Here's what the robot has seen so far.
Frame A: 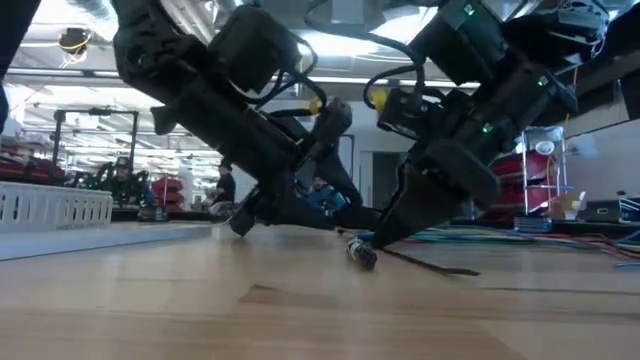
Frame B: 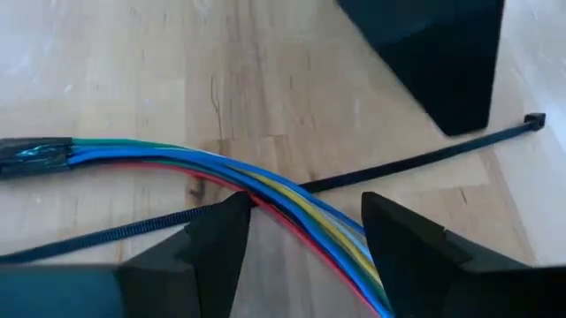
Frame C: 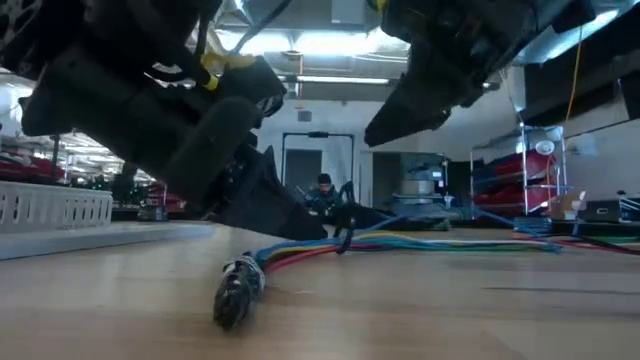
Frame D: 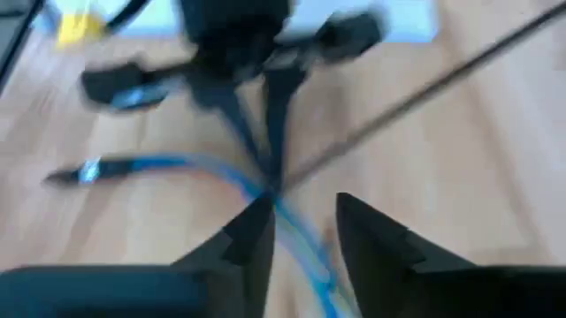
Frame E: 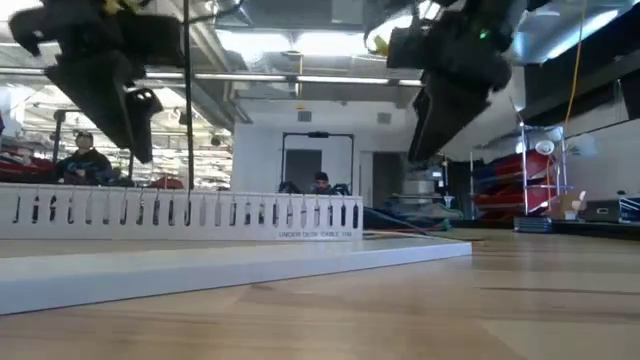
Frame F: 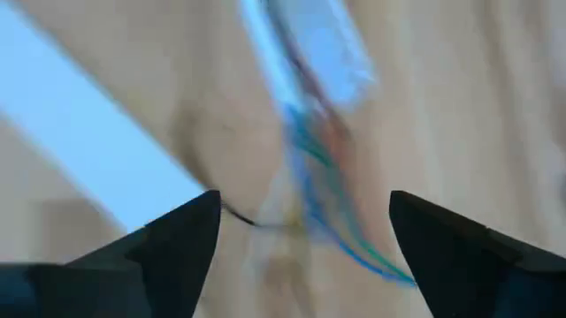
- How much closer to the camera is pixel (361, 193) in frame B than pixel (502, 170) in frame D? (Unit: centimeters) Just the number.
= 8.5
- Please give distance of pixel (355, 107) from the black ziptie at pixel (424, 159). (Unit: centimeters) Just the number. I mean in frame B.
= 3.8
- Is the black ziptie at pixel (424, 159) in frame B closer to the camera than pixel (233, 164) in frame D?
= yes
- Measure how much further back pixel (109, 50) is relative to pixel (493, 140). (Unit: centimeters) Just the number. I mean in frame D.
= 6.2
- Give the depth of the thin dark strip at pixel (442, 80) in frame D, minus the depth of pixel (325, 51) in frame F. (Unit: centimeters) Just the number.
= 3.3
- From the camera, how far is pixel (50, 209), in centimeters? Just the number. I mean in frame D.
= 20.5
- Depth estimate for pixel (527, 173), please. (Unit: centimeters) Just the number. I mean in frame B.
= 12.8
